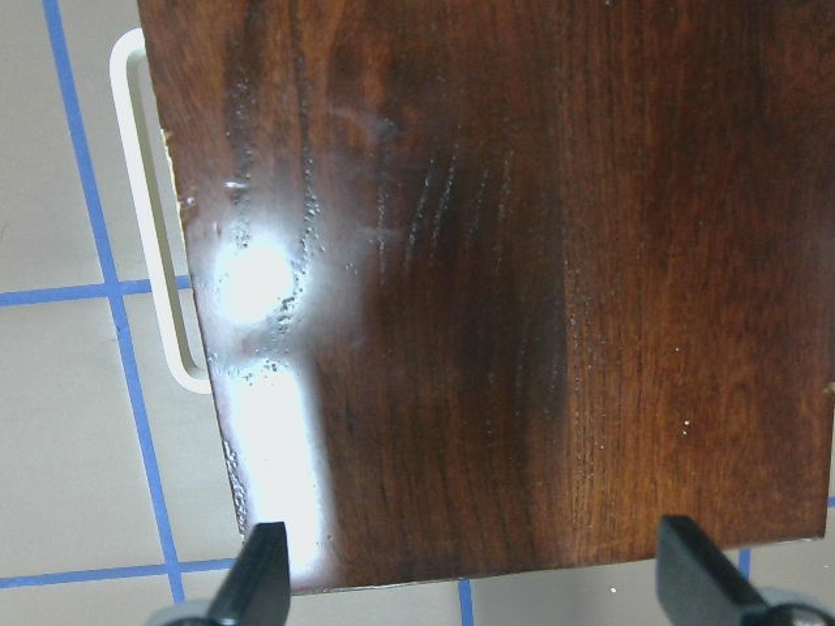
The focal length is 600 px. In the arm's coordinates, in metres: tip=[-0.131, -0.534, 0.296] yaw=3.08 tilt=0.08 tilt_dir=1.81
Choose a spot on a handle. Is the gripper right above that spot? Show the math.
Handle: at (128, 51)
Spot straight below the gripper: (446, 410)
Gap right in the picture ≈ -0.134 m
Gap up in the picture ≈ 0.151 m
Picture right, in the arm's axes = (cos(yaw), sin(yaw)) = (cos(3.08), sin(3.08)) = (-0.998, 0.062)
Picture up, in the arm's axes = (-sin(yaw), cos(yaw)) = (-0.062, -0.998)
Move = gap right × picture right + gap up × picture up = -0.134 × (-0.998, 0.062) + 0.151 × (-0.062, -0.998) = (0.124, -0.159) m
New position = tip + move = (-0.131, -0.534) + (0.124, -0.159) = (-0.007, -0.693) m
Length of the move = √(0.124² + (-0.159)²) = 0.202 m
Lined up (within 0.02 m)? 0.202 ≥ 0.02, so no
